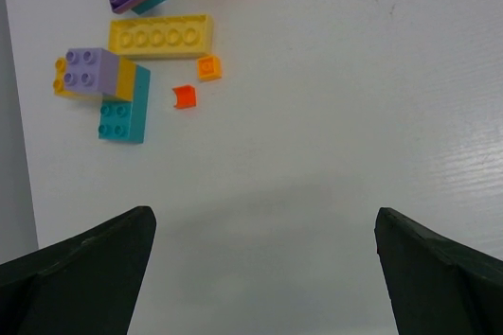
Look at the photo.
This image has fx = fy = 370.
Question: Suppose I mirror this picture across its horizontal axis. Would the purple brick at x=92, y=67 then appear on the left or right?
Answer: left

Question: Would the teal brick at x=121, y=117 sit on the left once the photo is rotated through 180 degrees?
Answer: no

